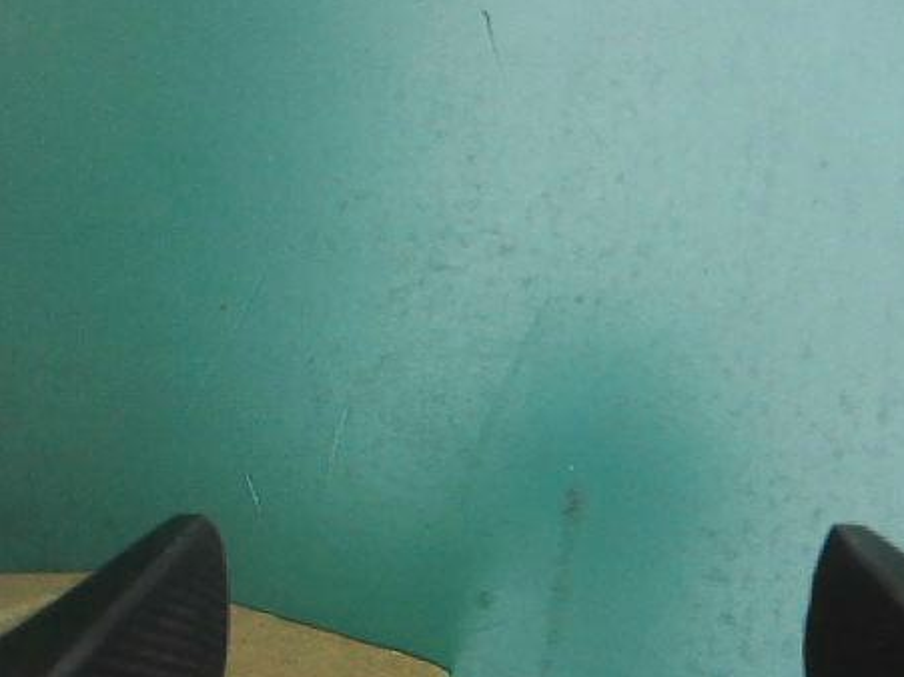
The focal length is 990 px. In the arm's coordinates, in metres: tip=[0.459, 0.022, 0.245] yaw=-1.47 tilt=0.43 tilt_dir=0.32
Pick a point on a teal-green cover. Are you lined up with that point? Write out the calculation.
Teal-green cover: pixel (670, 197)
Going straight down, the gripper lands at: (564, 476)
Offset right in the picture ~ 0.030 m
Offset up in the picture ~ 0.081 m
Picture right, in the arm's axes = (cos(yaw), sin(yaw)) = (cos(-1.47), sin(-1.47)) = (0.101, -0.995)
Picture up, in the arm's axes = (-sin(yaw), cos(yaw)) = (0.995, 0.101)
Move = offset right * picture right + offset up * picture up = 0.030 * (0.101, -0.995) + 0.081 * (0.995, 0.101) = (0.084, -0.022) m
New position = tip + move = (0.459, 0.022) + (0.084, -0.022) = (0.543, 0.000) m
Distance to move = sqrt(0.084**2 + (-0.022)**2) = 0.087 m
Lined up (within 0.02 m)? 0.087 >= 0.02, so no
